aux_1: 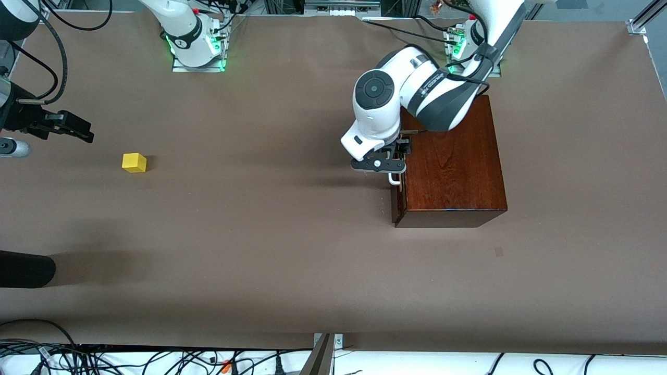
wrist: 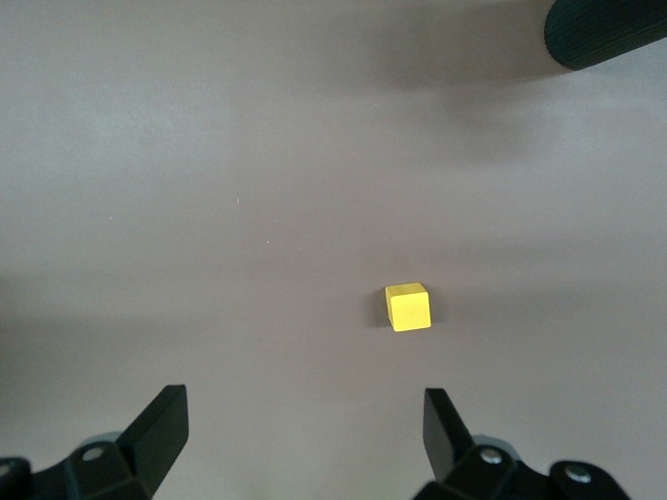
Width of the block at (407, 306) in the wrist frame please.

5.7cm

